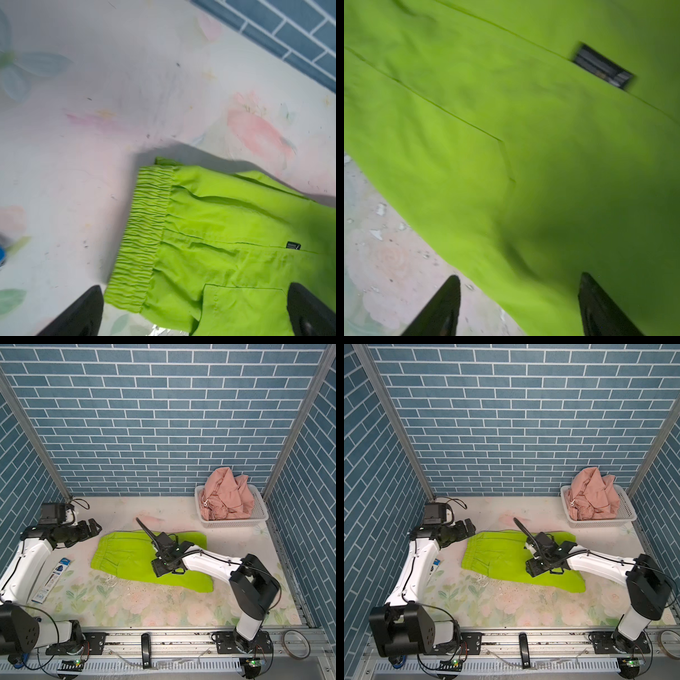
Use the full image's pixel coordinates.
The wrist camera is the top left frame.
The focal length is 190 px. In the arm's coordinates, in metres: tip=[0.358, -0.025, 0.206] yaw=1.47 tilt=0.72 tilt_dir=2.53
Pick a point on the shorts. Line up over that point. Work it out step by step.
Shorts: pixel (238, 232)
Spot straight below the gripper: (142, 244)
Gap right in the picture: about 0.148 m
Gap up in the picture: about 0.007 m
Picture right, in the arm's axes = (cos(yaw), sin(yaw)) = (cos(1.47), sin(1.47)) = (0.101, 0.995)
Picture up, in the arm's axes = (-sin(yaw), cos(yaw)) = (-0.995, 0.101)
Move = gap right * picture right + gap up * picture up = 0.148 * (0.101, 0.995) + 0.007 * (-0.995, 0.101) = (0.008, 0.148) m
New position = tip + move = (0.358, -0.025) + (0.008, 0.148) = (0.366, 0.123) m
Length of the move = sqrt(0.008^2 + 0.148^2) = 0.148 m
Lined up to begin with (within 0.02 m)? 0.148 >= 0.02, so no
